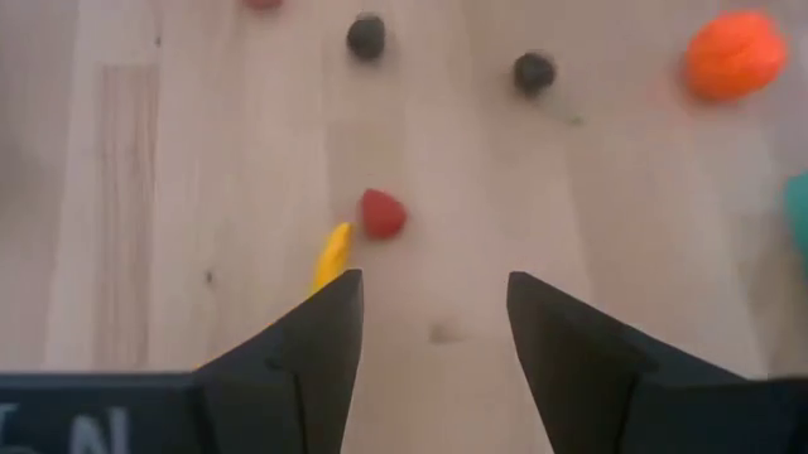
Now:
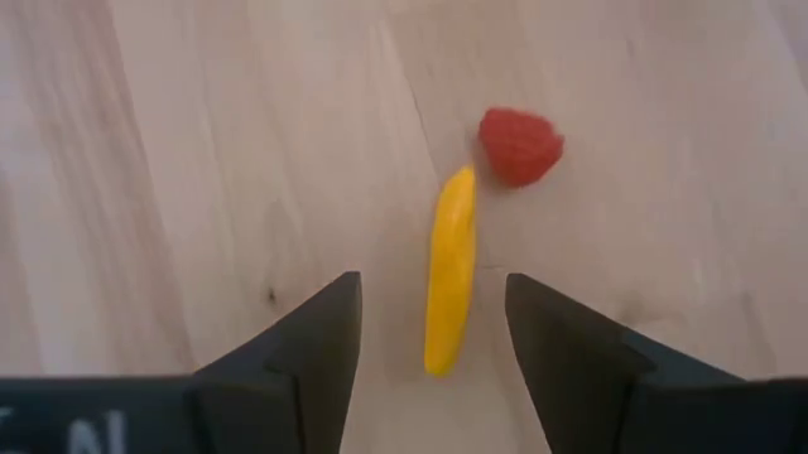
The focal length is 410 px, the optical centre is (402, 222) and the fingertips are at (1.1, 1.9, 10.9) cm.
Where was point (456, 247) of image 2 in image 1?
[328, 271]
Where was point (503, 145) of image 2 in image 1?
[368, 211]
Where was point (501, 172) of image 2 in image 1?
[367, 228]
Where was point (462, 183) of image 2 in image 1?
[340, 230]
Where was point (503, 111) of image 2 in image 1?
[375, 191]
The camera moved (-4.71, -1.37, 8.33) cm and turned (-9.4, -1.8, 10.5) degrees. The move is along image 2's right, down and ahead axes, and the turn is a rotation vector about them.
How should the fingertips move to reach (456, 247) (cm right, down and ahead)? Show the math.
Same point in image 1: (328, 271)
Lens distortion: small
Corrected for the turn = (328, 271) rotated by (9.4, 1.8, -10.5) degrees = (346, 215)
Disparity in x = 346 - 456 = -110 px
Pixels from centre = 346 - 402 = -56 px
Depth = (focal length * move right - pixels from centre * move ahead) / disparity = (410 * (-4.71) - (-56) * 8.33) / (-110) = (-1931.1 - (-466.48)) / (-110) = -1464.62 / (-110) = 13.3 cm
Right of the camera = (x - centre x) * depth / focal length = (456 - 402) * 13.3 / 410 = 1.8 cm
Down from the camera = (y - centre y) * depth / focal length = (247 - 222) * 13.3 / 410 = 0.8 cm
From the fingertips = (right, down, depth) - fingertips = (1.8, 0.8, 13.3) - (1.1, 1.9, 10.9) = (0.7, -1.1, 2.4) cm
Is that point where the fingertips would close? no
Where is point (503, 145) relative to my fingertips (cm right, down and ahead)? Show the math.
Same point in image 1: (368, 211)
Lens distortion: small
Corrected for the turn = (368, 211) rotated by (9.4, 1.8, -10.5) degrees = (373, 149)
Disparity in x = 373 - 503 = -130 px
Pixels from centre = 373 - 402 = -29 px
Depth = (focal length * move right - pixels from centre * move ahead) / disparity = (410 * (-4.71) - (-29) * 8.33) / (-130) = (-1931.1 - (-241.57)) / (-130) = -1689.53 / (-130) = 13.0 cm
Right of the camera = (x - centre x) * depth / focal length = (503 - 402) * 13.0 / 410 = 3.2 cm
Down from the camera = (y - centre y) * depth / focal length = (145 - 222) * 13.0 / 410 = -2.4 cm
From the fingertips = (right, down, depth) - fingertips = (3.2, -2.4, 13.0) - (1.1, 1.9, 10.9) = (2.1, -4.3, 2.1) cm
Is that point where the fingertips would close? no
